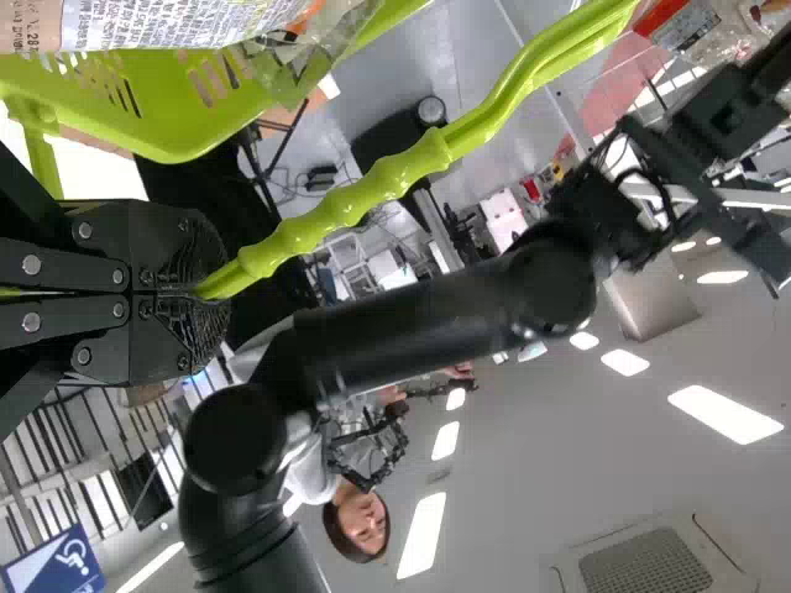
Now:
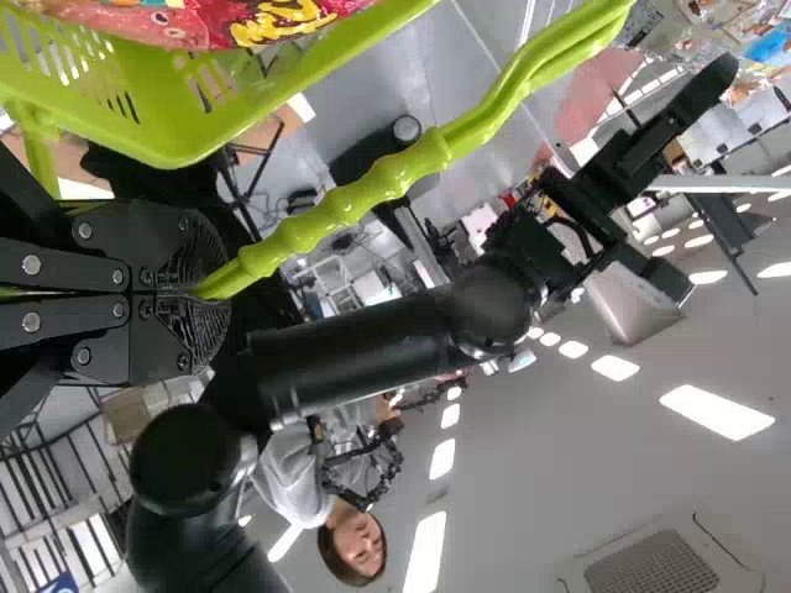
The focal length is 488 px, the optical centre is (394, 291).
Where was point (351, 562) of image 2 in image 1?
[354, 539]
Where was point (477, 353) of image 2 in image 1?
moved
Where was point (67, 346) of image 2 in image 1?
on the gripper
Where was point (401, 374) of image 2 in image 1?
moved
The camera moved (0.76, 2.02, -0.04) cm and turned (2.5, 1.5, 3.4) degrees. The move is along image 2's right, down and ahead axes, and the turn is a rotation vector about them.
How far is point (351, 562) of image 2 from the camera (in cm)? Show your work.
Same point in image 1: (354, 539)
Lens distortion: small
Corrected for the turn = (354, 539) rotated by (-2.5, -1.5, -3.4) degrees = (356, 569)
Disparity in y = 569 − 562 = 7 px, too small to triangulate
Estimated depth ≈ 163.4 cm
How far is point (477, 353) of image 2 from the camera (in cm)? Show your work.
Same point in image 1: it moved, so can't triangulate
Estimated depth ≈ 38.4 cm
